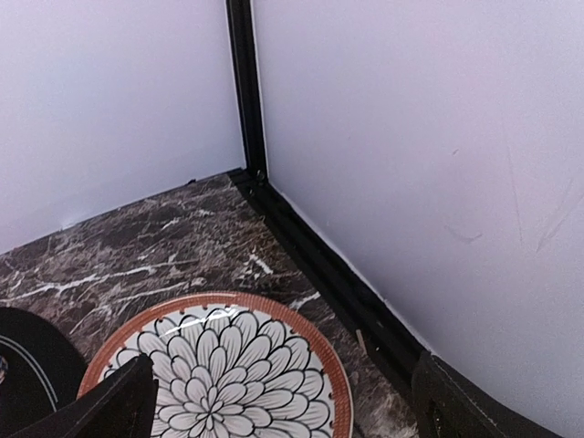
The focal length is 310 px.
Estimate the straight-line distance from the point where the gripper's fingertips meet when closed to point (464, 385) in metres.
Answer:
0.056

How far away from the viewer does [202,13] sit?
1.285 feet

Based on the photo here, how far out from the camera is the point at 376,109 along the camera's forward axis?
0.255m

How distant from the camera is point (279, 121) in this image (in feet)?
1.459

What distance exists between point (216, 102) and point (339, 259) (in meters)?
0.317

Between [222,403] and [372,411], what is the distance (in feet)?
0.380

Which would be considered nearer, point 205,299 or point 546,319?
point 546,319

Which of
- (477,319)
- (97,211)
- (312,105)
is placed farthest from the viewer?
(97,211)

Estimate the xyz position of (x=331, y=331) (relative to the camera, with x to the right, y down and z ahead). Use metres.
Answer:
(0.043, 0.101, 0.268)

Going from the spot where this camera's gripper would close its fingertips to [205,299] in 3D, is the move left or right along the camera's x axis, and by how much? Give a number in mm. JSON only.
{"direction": "left", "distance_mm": 69}

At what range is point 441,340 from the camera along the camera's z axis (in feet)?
0.857

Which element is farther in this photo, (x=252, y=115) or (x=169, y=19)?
(x=252, y=115)

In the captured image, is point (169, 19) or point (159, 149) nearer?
point (169, 19)

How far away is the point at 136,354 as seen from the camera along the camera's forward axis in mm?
230

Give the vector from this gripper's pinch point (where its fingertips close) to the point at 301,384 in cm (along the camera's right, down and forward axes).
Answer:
(1.3, 7.3, 12.1)

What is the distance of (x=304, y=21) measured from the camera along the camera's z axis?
29.6 centimetres

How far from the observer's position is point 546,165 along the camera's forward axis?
0.441ft

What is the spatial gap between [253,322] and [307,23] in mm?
307

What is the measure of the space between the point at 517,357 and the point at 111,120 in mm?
566

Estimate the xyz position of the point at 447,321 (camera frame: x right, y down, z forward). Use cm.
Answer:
(15.0, 9.3, 24.9)

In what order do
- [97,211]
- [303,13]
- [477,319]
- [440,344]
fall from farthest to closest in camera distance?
[97,211] → [303,13] → [440,344] → [477,319]

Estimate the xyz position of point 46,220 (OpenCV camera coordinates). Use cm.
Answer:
(-40.5, 0.1, 43.0)

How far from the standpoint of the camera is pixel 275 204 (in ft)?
1.613

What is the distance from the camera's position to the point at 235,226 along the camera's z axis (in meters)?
0.397

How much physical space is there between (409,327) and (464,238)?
137 mm

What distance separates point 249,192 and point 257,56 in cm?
21.1

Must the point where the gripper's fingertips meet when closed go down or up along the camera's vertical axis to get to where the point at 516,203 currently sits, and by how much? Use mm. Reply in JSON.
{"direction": "up", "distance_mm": 62}
